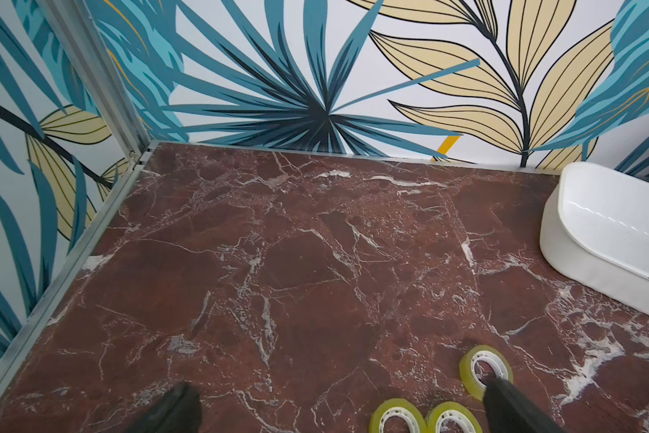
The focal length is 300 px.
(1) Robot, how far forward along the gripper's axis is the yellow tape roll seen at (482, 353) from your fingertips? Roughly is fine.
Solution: Still 0.15 meters.
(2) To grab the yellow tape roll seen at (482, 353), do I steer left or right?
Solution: Hmm, right.
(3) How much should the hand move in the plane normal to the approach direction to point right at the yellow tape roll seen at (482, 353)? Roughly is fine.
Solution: It's 0.14 meters right and 0.16 meters down in the gripper's frame.
